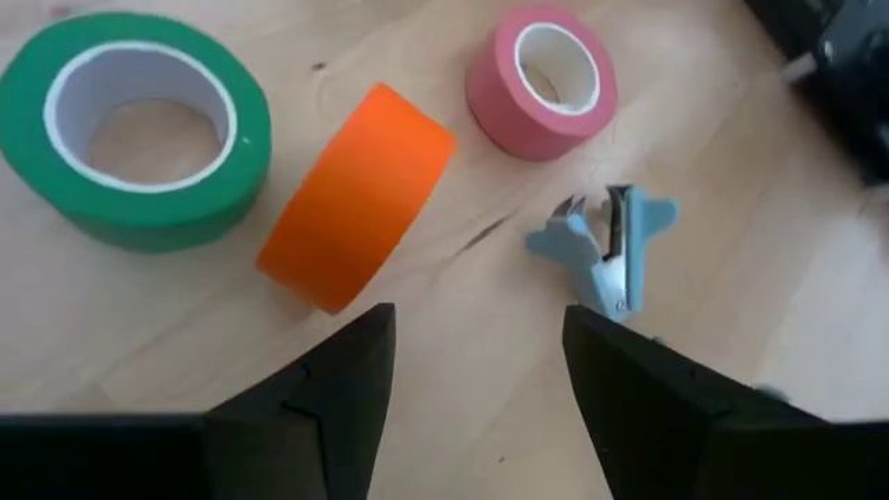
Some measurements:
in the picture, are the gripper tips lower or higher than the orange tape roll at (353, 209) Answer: lower
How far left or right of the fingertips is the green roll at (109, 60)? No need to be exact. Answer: left 10 centimetres
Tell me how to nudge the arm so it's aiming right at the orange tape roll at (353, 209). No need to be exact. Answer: left 3 centimetres, up 3 centimetres
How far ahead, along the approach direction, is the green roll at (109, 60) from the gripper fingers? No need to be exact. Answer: ~3 centimetres
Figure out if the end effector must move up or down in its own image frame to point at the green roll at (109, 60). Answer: up
